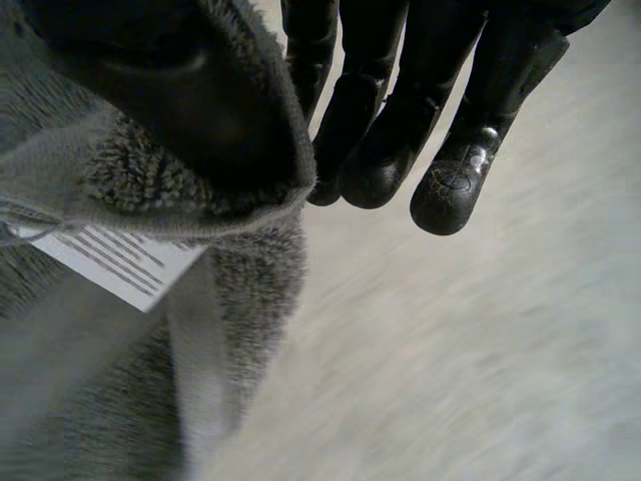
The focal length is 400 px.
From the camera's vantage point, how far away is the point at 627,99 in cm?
73.2

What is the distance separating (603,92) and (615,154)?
132 millimetres

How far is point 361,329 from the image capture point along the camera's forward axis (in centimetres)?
56.9

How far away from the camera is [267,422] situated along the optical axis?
1.691 ft

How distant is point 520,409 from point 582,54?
673mm

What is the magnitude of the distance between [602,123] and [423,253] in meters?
0.436

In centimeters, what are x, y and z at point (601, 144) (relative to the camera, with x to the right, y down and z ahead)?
(50.8, -16.5, 69.7)

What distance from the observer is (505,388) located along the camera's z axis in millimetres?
557

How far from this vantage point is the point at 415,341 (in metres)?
0.570

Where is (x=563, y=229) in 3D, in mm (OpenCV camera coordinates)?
(404, -12, 642)

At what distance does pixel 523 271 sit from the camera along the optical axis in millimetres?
615

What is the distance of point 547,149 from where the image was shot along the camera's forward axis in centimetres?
68.7

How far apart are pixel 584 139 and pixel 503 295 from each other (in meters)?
0.341

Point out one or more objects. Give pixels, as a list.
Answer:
- towel [121,402]
- white care label [121,261]

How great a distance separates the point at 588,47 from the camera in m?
0.765
